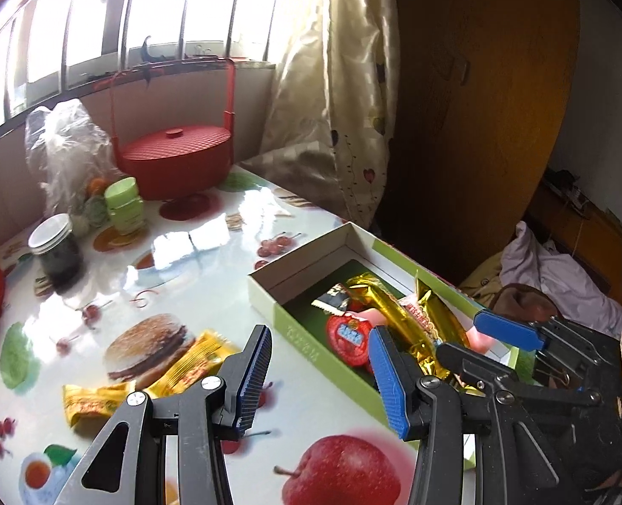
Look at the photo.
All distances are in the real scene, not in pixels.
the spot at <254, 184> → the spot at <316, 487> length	16.7 in
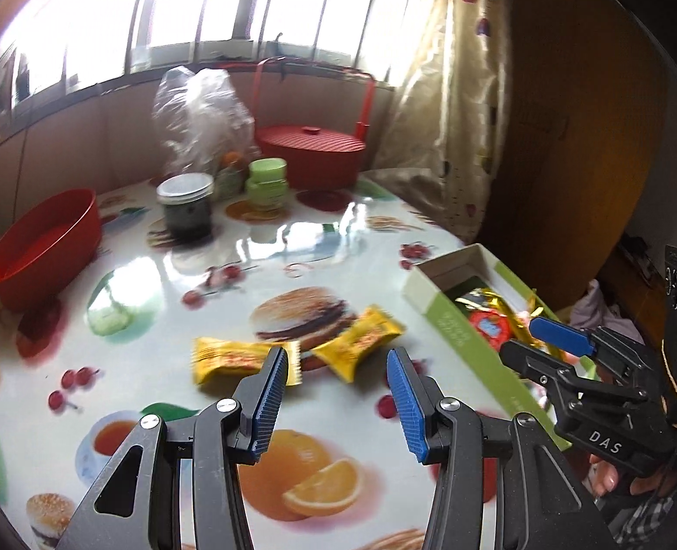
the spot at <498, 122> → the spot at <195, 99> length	28.4 in
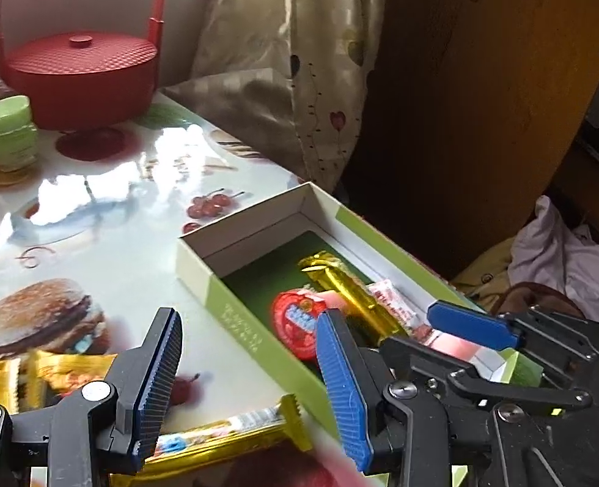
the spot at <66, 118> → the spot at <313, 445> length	16.1 in
